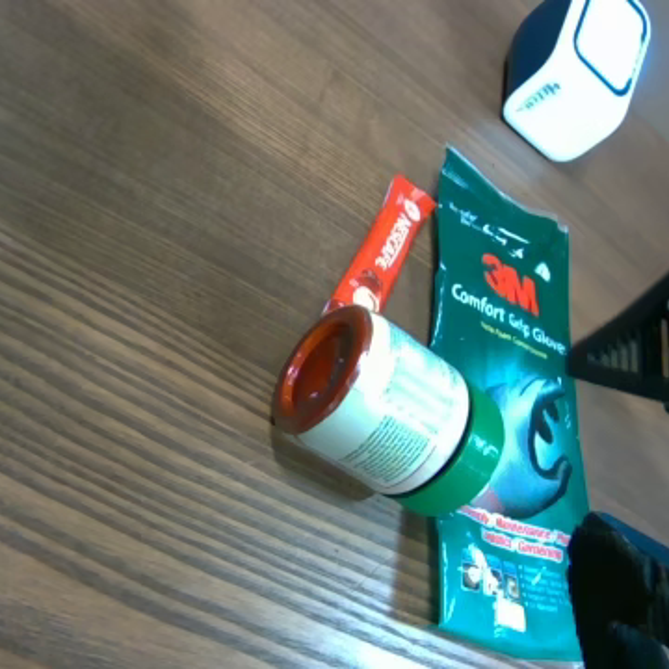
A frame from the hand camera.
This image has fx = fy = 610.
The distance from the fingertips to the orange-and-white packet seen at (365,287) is 9.6 inches.
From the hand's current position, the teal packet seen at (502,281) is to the right.
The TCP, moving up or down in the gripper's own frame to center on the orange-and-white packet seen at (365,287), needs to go 1.9 inches down.
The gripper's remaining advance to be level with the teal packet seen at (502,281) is 11.6 inches.
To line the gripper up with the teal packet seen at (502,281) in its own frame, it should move 6.1 inches right and 2.7 inches down.
